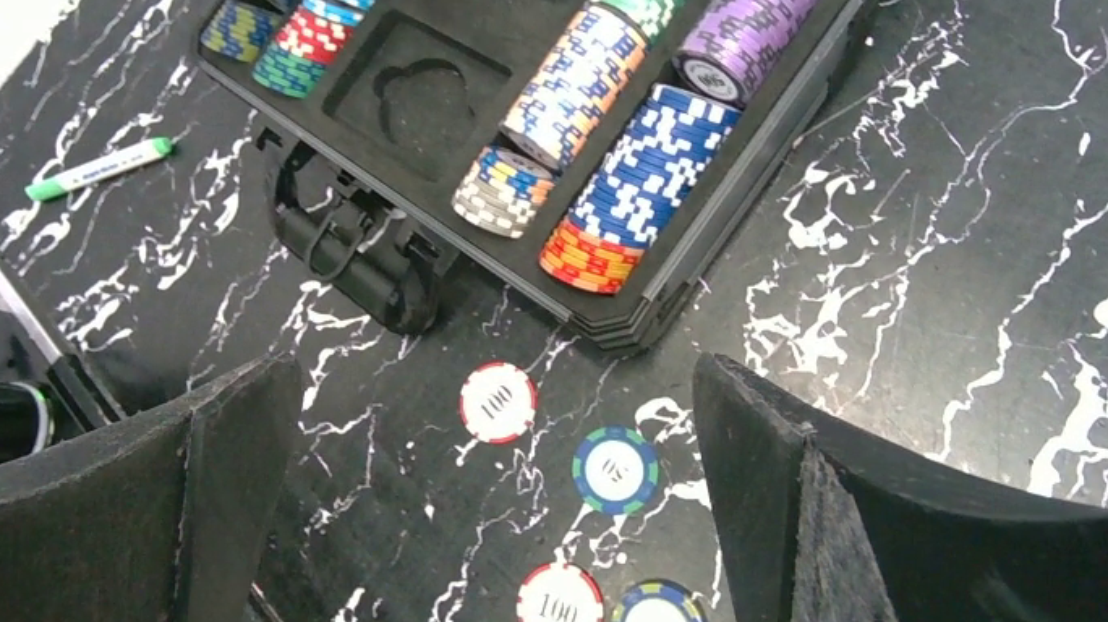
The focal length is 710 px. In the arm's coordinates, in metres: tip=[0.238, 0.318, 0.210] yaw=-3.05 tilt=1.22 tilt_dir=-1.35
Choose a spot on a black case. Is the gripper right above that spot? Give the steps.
Black case: pixel (397, 117)
Going straight down, the gripper lands at: (652, 448)
Error right in the image ~ -0.120 m
Error up in the image ~ 0.178 m
Image right, in the arm's axes = (cos(yaw), sin(yaw)) = (cos(-3.05), sin(-3.05)) = (-0.996, -0.091)
Image up, in the arm's axes = (-sin(yaw), cos(yaw)) = (0.091, -0.996)
Move = error right * image right + error up * image up = -0.120 * (-0.996, -0.091) + 0.178 * (0.091, -0.996) = (0.136, -0.166) m
New position = tip + move = (0.238, 0.318) + (0.136, -0.166) = (0.374, 0.152) m
Length of the move = sqrt(0.136**2 + (-0.166)**2) = 0.215 m
Lined up (within 0.02 m)? 0.215 >= 0.02, so no
